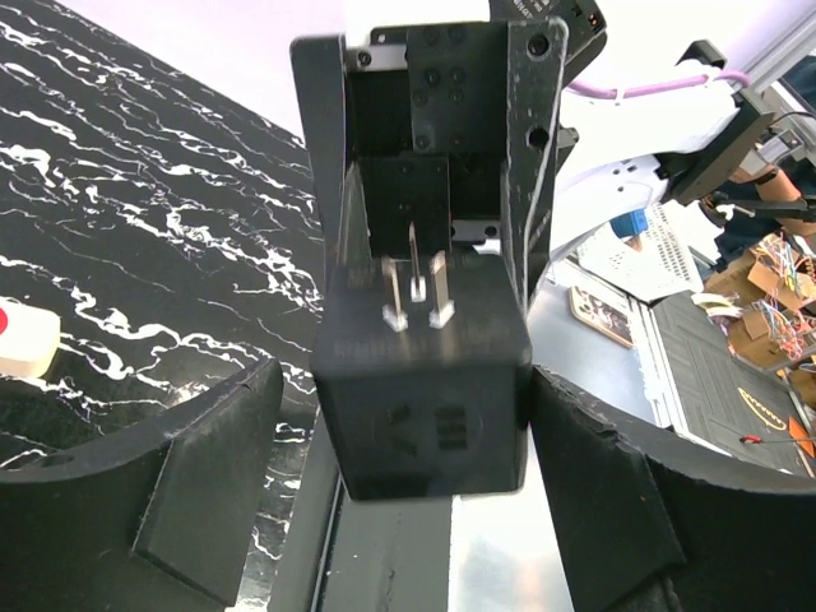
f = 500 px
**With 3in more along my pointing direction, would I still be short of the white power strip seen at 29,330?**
yes

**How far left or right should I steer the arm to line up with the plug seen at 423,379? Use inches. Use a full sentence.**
The horizontal offset in the image from the tool tip to the plug seen at 423,379 is 0.2in to the right.

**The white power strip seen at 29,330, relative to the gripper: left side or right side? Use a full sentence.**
To line up with the white power strip seen at 29,330, the gripper must shift left.

